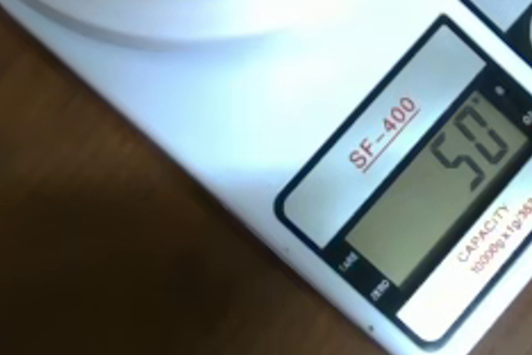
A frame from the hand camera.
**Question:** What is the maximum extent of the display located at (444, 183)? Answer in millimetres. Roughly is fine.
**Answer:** I'd guess 50 mm.

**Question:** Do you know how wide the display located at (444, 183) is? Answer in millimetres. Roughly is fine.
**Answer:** About 19 mm, judging by the image.

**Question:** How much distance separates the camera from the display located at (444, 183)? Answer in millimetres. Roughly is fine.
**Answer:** The camera is 181 mm from the display located at (444, 183).

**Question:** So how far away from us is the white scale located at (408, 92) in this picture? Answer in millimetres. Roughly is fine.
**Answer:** About 182 mm.

